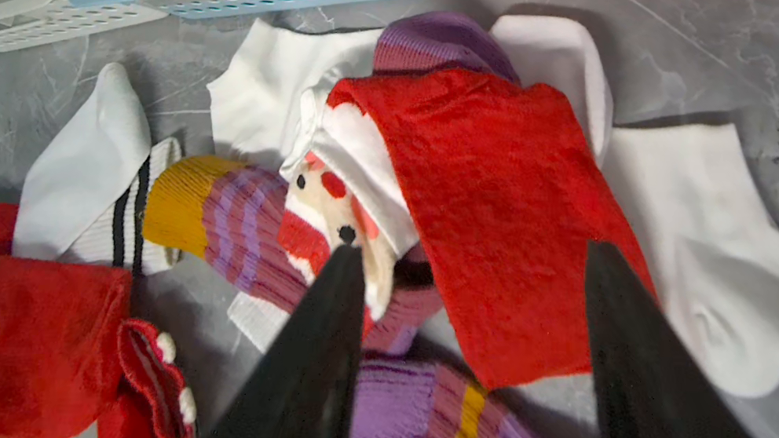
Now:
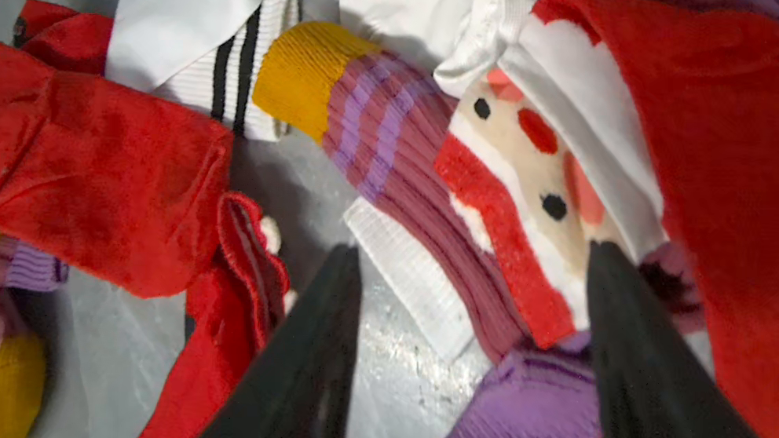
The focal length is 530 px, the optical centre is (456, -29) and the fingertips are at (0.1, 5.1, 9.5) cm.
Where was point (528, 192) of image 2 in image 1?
[332, 231]
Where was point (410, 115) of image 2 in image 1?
[262, 207]
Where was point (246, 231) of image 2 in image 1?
[146, 352]
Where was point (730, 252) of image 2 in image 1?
[447, 227]
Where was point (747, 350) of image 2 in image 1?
[461, 288]
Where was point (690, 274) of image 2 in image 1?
[426, 251]
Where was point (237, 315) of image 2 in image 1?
[141, 430]
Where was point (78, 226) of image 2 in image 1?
out of view
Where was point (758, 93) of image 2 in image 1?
[460, 119]
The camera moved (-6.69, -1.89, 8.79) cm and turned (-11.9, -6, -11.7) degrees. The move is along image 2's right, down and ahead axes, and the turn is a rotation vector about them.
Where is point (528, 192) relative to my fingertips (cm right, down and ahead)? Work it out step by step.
In image 1: (332, 231)
Lens distortion: small
Without the rotation = (332, 231) rotated by (11.9, 6, 11.7) degrees = (361, 80)
Shift in x = 361 - 528 = -167 px
Pixels from centre = 361 - 456 = -95 px
Depth = (focal length × move right - pixels from centre × move ahead) / shift = (530 × (-6.69) - (-95) × 8.79) / (-167) = (-3545.7 - (-835.05)) / (-167) = -2710.65 / (-167) = 16.2 cm
Right of the camera ≈ 2.2 cm
Down from the camera ≈ 6.4 cm
From the fingertips = (right, down, depth) - fingertips = (2.2, 6.4, 16.2) - (0.1, 5.1, 9.5) = (2.1, 1.3, 6.7) cm
Between the fingers? no
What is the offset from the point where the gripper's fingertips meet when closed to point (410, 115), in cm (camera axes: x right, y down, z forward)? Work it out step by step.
In image 1: (262, 207)
Lens distortion: small
Without the rotation = (262, 207) rotated by (11.9, 6, 11.7) degrees = (303, 46)
Shift in x = 303 - 410 = -107 px
Pixels from centre = 303 - 456 = -153 px
Depth = (focal length × move right - pixels from centre × move ahead) / shift = (530 × (-6.69) - (-153) × 8.79) / (-107) = (-3545.7 - (-1344.87)) / (-107) = -2200.83 / (-107) = 20.6 cm
Right of the camera ≈ -1.8 cm
Down from the camera ≈ 5.3 cm
From the fingertips = (right, down, depth) - fingertips = (-1.8, 5.3, 20.6) - (0.1, 5.1, 9.5) = (-1.9, 0.2, 11.1) cm
Between the fingers? no
